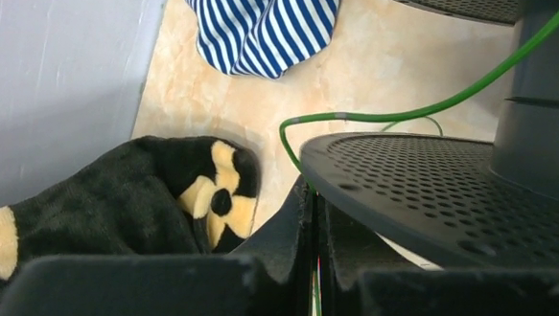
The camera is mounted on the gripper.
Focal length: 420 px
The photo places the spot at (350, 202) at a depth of 9.5cm.
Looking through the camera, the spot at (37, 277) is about 3.6cm away.
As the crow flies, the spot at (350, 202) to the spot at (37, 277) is 6.9cm.
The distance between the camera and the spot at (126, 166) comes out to 39.4cm.
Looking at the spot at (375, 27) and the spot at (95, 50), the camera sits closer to the spot at (375, 27).
